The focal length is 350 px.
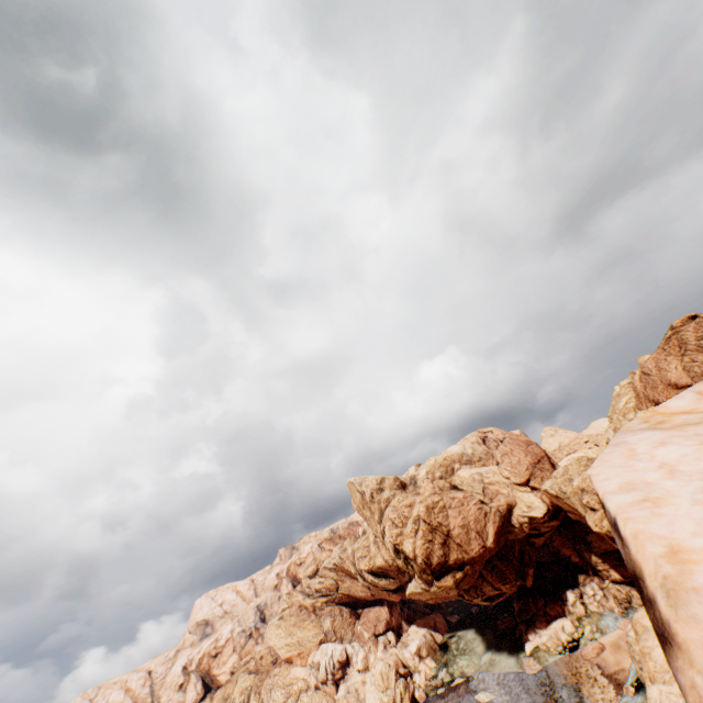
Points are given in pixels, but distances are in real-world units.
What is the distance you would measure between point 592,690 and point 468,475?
36.5 metres

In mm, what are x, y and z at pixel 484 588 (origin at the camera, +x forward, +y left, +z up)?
(70938, -26934, -47772)

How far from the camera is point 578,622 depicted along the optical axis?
6919 centimetres

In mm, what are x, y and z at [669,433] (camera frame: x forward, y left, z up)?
(6195, -5605, -1442)

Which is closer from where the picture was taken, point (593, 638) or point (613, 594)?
point (593, 638)

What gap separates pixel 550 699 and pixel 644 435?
7481 cm

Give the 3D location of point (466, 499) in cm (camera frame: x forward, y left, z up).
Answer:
(7012, -2290, -2947)

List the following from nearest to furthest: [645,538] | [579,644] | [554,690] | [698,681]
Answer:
[698,681]
[645,538]
[554,690]
[579,644]

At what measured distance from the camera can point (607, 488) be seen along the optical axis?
5539mm

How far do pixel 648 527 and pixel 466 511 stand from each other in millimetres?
72478

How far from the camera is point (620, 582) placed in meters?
73.4

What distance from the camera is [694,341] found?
52.0 metres

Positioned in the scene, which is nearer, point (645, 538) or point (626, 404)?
point (645, 538)

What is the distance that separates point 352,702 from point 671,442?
10529cm

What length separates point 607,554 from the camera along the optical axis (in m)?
74.5

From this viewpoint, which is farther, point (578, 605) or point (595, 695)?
point (578, 605)

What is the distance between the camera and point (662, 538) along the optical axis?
14.0 feet

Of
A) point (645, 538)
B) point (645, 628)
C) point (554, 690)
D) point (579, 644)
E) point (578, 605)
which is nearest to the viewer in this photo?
point (645, 538)

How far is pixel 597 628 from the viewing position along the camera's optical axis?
218 feet

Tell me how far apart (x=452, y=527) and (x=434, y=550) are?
5.30 meters

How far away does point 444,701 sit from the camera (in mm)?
68250

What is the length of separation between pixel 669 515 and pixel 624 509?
1.69 feet

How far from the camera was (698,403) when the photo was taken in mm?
6660
